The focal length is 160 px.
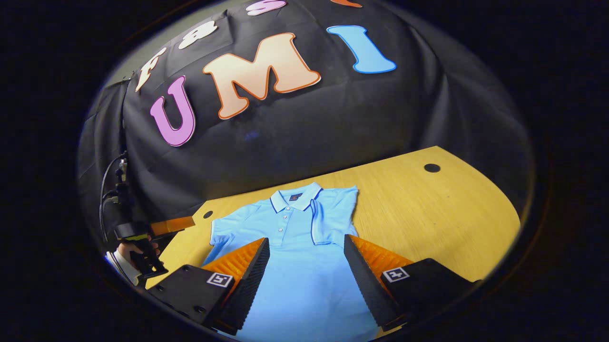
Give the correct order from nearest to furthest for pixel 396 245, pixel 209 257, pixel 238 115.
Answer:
pixel 396 245 → pixel 209 257 → pixel 238 115

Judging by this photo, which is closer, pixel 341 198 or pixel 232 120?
pixel 341 198

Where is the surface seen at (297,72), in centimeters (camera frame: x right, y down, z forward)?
(-2.5, -35.8, 36.9)

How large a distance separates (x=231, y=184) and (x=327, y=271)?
1.669ft

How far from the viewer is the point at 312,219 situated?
1.057 ft

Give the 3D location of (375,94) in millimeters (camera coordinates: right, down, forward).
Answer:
(230, -299, 396)

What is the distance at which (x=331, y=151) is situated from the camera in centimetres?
49.8

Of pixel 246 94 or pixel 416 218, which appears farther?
pixel 246 94

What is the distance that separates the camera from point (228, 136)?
460 mm

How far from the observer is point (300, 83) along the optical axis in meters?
0.388

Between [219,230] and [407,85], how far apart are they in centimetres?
85.7

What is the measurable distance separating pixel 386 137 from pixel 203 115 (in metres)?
0.655

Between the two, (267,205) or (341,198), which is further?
(267,205)

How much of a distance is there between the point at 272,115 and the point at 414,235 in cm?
50.8

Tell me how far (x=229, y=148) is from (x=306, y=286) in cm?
51.1

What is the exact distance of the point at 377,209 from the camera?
307 millimetres

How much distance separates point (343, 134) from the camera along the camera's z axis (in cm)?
46.7

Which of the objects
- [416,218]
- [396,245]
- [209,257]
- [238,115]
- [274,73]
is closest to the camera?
[396,245]

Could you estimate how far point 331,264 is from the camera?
0.222 m

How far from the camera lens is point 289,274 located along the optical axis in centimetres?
22.0

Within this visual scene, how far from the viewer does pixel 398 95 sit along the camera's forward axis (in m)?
0.389

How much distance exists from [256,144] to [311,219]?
0.323 metres

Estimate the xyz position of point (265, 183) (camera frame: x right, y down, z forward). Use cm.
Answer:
(-14.9, 3.5, 56.3)
